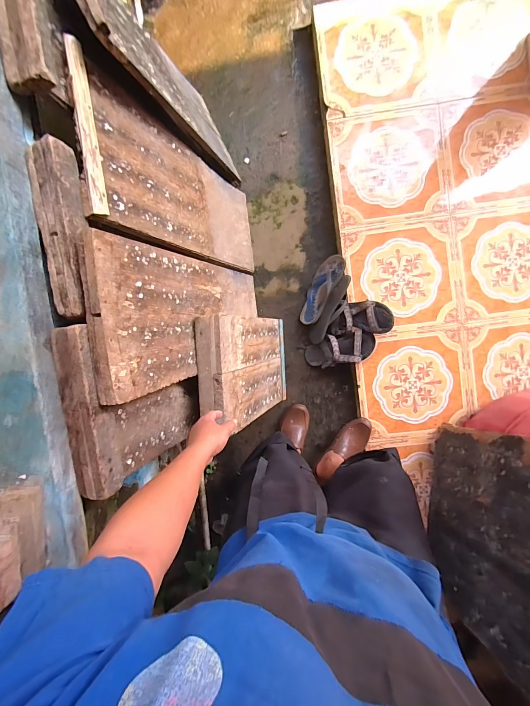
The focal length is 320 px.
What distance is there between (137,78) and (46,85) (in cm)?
17.4

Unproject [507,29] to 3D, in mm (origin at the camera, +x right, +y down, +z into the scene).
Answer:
(865, -1155, 1129)

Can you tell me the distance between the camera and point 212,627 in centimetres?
22.2

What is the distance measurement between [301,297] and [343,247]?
0.24 m

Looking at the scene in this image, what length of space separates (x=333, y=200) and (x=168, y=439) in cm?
99.9

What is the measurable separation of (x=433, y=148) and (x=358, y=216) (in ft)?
1.15

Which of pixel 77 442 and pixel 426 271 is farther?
pixel 426 271

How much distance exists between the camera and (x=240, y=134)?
1.21 metres

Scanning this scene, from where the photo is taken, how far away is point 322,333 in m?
1.18

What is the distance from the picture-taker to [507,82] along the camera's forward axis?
3.658 ft

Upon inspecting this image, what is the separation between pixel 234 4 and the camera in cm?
117.1

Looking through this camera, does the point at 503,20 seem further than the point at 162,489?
Yes

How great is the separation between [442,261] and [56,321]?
1209 mm

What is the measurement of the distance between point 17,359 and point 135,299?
210 mm

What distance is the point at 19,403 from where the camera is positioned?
50.5 centimetres

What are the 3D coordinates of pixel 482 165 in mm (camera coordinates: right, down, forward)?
(775, -669, 1126)

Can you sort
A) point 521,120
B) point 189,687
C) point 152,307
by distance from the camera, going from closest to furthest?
1. point 189,687
2. point 152,307
3. point 521,120

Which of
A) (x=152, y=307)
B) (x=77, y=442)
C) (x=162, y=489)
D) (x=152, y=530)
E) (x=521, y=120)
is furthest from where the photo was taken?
(x=521, y=120)

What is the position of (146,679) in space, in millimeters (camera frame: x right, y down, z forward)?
(-73, 201, 195)

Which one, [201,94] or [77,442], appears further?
[201,94]

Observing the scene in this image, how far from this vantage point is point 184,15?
3.876ft

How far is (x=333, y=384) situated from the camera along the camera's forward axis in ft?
4.14

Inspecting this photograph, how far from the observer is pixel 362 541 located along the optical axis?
0.48m
